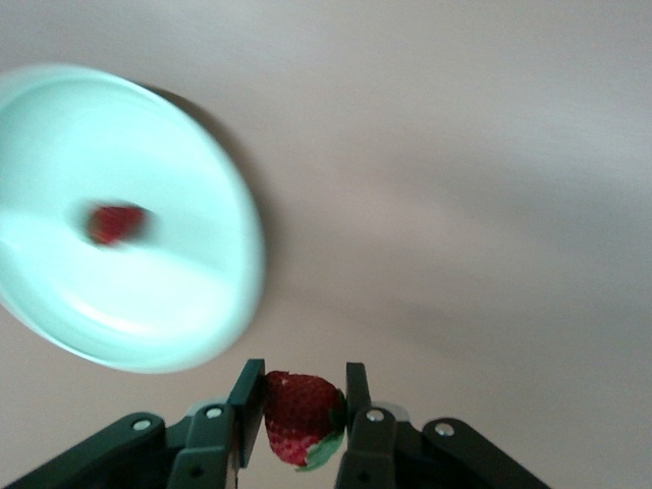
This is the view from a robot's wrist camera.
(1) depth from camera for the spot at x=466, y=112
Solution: The depth is 0.215 meters.
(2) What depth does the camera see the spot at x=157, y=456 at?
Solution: Somewhere near 0.105 meters.
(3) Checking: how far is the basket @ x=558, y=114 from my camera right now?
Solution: This photo doesn't show any basket.
